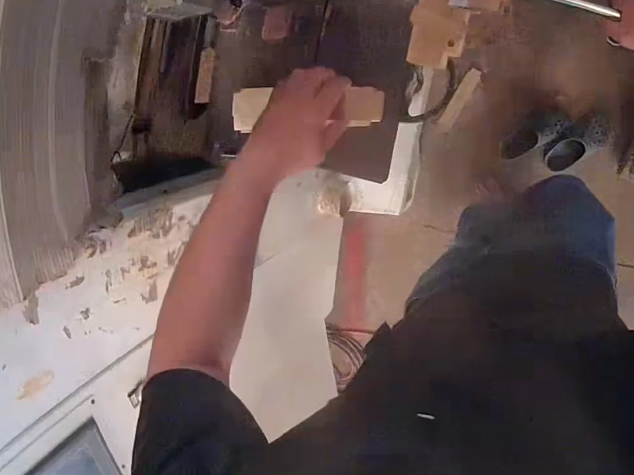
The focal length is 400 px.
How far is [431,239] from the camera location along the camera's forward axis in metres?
1.451

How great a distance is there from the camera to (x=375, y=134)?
523 mm

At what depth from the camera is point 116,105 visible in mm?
1375

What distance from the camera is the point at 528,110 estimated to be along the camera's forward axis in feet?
3.472

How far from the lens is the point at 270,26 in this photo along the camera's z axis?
0.545 meters

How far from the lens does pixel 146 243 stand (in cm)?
54.9

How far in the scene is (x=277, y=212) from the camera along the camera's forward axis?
0.976m

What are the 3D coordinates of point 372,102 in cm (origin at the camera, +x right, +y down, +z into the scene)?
(6.8, -17.9, 51.0)

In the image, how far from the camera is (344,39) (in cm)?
49.8

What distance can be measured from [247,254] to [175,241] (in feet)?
0.730

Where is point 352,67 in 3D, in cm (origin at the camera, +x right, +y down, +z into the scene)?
(3.8, -22.7, 50.5)

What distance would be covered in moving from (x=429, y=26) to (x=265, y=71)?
0.835ft

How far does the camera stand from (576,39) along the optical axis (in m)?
0.957

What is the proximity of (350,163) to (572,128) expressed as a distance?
895 millimetres

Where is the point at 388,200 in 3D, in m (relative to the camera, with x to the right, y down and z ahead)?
(0.223, -0.115, 1.239)
